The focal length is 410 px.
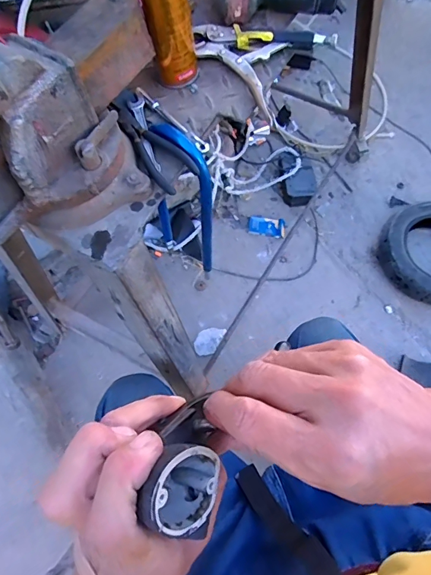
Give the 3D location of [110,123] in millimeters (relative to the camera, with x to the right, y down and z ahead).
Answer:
(-120, -187, 472)

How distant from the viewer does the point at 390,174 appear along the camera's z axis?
130.6cm

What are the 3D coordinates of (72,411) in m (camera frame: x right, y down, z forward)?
(-0.369, 0.322, 1.070)

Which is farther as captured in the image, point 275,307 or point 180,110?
point 275,307

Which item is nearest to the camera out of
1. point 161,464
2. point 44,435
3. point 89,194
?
point 161,464

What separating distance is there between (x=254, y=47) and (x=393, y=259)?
0.75m

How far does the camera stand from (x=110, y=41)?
0.44 m

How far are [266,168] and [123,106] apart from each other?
2.708 feet

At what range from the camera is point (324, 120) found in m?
1.38

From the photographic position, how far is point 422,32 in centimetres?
151.0

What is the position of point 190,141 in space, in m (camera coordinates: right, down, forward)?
(-0.031, -0.181, 0.513)

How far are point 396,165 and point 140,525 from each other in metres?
1.37

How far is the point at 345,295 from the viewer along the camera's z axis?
118.1cm

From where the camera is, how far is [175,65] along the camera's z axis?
0.53 m

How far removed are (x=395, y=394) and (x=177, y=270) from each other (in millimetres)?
1012

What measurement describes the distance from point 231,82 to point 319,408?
489mm

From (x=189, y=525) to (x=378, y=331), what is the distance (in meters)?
1.06

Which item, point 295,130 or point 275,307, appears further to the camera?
point 295,130

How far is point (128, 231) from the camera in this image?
0.49 m

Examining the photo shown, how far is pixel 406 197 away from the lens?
50.18 inches

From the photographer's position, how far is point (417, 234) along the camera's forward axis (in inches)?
47.91

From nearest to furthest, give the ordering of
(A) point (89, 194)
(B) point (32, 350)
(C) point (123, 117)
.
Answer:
1. (A) point (89, 194)
2. (C) point (123, 117)
3. (B) point (32, 350)

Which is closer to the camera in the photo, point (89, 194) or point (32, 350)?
point (89, 194)
